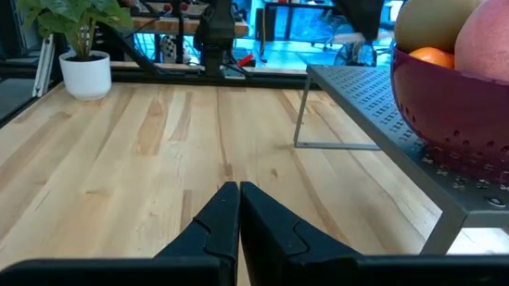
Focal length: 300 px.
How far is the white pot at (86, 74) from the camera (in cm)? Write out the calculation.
True span ≈ 8.9 cm
Edges: (63, 76), (110, 74)
Apparent span = √((110 - 63)² + (76 - 74)²) = 47 px
Distance = focal length · true span / apparent span = 300 · 8.9 / 47 = 56.8 cm
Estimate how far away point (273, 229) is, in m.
0.070
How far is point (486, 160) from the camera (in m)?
0.182
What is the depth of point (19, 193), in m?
0.365
